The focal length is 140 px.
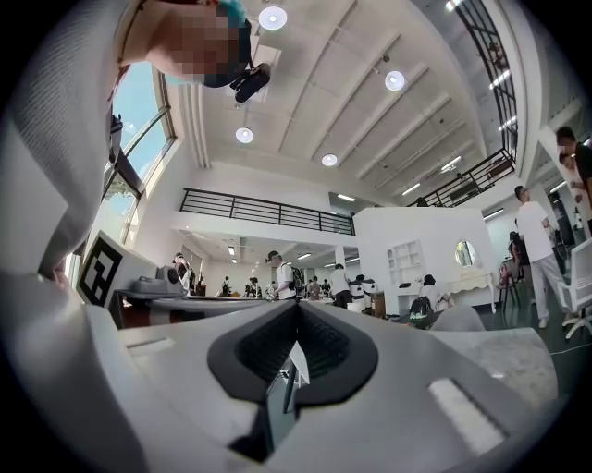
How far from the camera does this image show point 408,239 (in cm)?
311.6

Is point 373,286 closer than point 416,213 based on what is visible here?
No

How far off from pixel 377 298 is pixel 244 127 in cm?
586.0

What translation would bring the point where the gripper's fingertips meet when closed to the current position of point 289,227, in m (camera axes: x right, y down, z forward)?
(-0.283, -0.171, 4.137)

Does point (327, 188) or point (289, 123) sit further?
point (327, 188)

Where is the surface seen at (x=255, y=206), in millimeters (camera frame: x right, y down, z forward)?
(-1367, -787, 4219)

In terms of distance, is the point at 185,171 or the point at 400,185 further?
the point at 400,185

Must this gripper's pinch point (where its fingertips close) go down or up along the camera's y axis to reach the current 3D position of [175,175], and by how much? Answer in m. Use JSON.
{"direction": "up", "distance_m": 1.510}

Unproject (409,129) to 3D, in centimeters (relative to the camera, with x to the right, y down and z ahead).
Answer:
(412.1, -382.9, 371.2)

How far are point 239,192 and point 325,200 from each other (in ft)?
10.49

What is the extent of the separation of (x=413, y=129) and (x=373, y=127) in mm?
1587

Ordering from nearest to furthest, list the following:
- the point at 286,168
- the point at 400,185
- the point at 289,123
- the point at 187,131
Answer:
the point at 187,131
the point at 289,123
the point at 286,168
the point at 400,185

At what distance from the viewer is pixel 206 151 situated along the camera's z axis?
3.39 m

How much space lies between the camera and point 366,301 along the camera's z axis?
339.2 centimetres

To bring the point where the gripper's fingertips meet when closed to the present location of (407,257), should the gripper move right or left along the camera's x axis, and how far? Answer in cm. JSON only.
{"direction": "right", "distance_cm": 278.8}

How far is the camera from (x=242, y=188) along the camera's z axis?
4.24 meters

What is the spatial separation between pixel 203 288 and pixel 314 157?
748.5 cm

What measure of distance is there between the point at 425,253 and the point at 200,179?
6.68m

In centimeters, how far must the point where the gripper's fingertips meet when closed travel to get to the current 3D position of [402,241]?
421.9

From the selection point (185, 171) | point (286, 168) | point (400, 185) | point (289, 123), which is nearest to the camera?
point (185, 171)

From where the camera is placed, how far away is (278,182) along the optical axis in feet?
15.93

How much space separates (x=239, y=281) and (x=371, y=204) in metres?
8.25

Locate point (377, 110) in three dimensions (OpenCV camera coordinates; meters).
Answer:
(2.682, -4.159, 3.493)

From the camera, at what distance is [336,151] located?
5317 millimetres

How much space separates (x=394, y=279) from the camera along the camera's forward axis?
3236 mm

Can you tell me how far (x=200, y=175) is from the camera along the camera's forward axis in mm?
3824

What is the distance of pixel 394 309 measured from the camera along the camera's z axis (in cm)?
274.7
